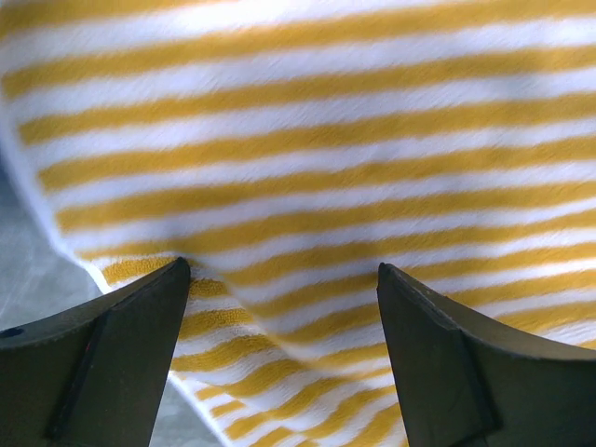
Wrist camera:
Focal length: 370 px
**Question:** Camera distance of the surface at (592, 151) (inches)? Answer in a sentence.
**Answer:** Relative to the camera, the surface at (592, 151) sits at a depth of 5.5 inches.

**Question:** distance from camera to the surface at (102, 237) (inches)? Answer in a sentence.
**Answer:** The surface at (102, 237) has a depth from the camera of 5.6 inches.

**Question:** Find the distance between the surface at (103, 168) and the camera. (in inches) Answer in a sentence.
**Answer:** The camera's distance to the surface at (103, 168) comes out to 5.2 inches.

